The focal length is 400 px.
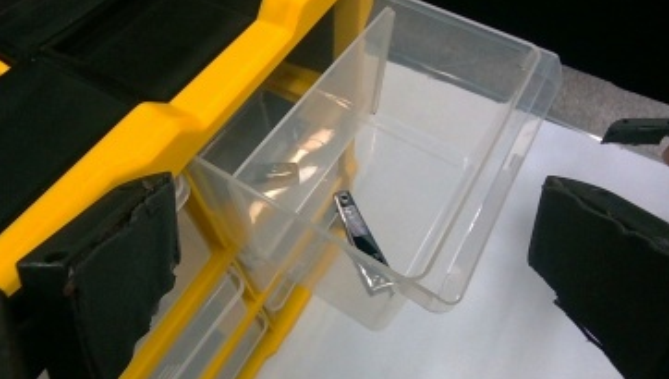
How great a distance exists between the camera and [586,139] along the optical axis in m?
0.503

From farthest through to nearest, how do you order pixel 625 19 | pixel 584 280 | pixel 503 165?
pixel 625 19, pixel 503 165, pixel 584 280

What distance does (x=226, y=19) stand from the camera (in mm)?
153

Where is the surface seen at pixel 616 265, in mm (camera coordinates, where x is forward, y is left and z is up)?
(73, -50, -13)

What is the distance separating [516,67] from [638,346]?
13.4 cm

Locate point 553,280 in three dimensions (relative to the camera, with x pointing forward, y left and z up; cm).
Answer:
(8.8, -4.7, -1.9)

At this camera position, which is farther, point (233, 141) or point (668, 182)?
point (668, 182)

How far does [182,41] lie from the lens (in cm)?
14.7

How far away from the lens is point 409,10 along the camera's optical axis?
18.2 cm

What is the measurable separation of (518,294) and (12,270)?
1.372 feet

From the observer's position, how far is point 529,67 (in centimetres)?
16.3

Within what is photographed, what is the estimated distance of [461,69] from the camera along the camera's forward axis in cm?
19.1

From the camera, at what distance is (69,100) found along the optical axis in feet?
0.394

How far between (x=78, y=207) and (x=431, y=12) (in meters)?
0.157

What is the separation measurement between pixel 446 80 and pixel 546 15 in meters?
1.272

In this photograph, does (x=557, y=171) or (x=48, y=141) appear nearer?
(x=48, y=141)

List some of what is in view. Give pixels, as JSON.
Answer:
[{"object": "drawer", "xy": [481, 143]}, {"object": "metal nail clipper", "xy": [361, 239]}]

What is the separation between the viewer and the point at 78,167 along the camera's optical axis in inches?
4.20
